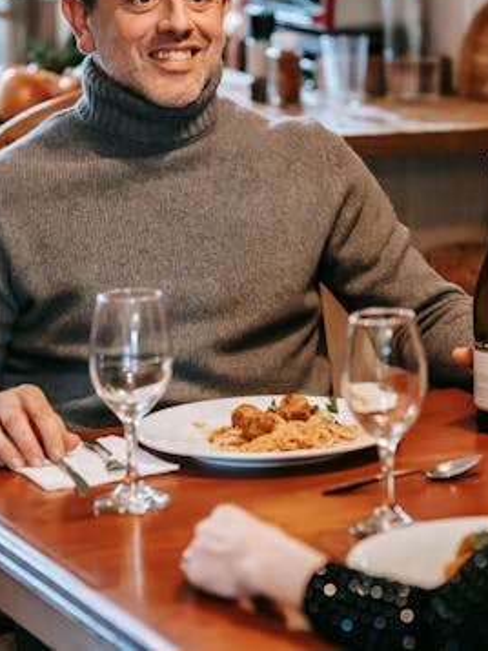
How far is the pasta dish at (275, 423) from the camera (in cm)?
206.1
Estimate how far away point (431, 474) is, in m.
1.99
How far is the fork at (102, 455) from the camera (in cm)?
205.1
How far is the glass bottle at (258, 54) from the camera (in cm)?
416.0
